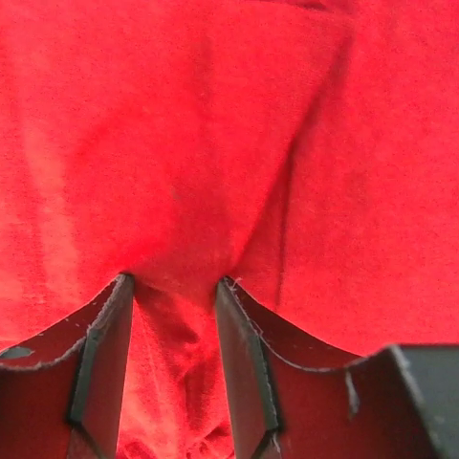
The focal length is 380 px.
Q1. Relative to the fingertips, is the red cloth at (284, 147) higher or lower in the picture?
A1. higher

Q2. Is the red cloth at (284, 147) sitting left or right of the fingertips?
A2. right

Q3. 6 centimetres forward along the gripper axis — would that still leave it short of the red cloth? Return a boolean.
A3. false

